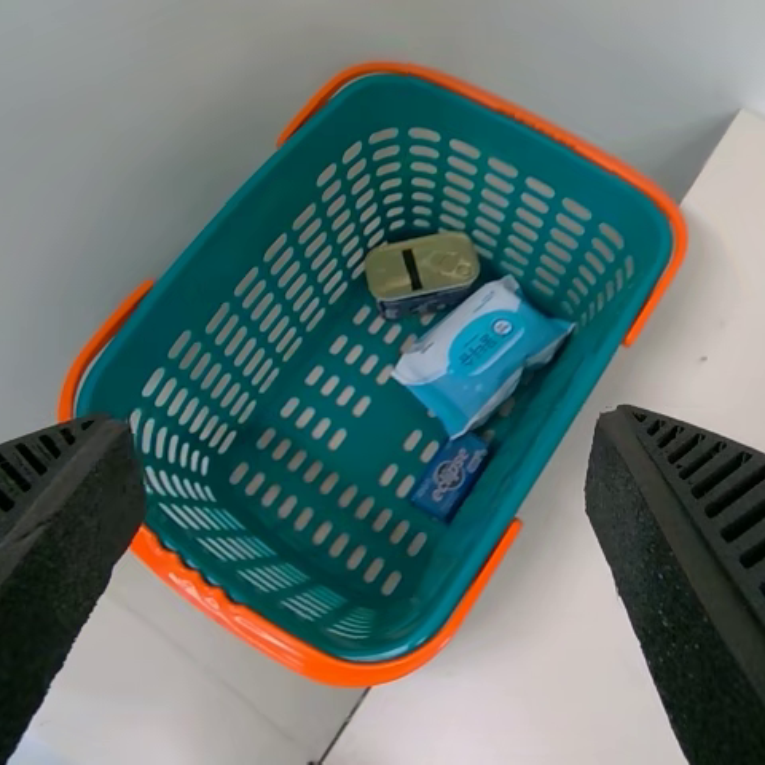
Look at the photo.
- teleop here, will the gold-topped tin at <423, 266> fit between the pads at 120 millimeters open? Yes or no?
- yes
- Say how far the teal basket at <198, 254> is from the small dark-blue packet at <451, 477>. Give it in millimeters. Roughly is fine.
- 265 millimeters
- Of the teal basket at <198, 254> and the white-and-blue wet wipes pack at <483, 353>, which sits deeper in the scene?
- the white-and-blue wet wipes pack
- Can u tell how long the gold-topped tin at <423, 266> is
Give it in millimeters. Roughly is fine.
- 102 millimeters
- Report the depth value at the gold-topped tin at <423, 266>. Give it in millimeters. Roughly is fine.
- 562 millimeters
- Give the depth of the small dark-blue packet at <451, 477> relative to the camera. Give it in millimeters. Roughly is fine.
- 519 millimeters
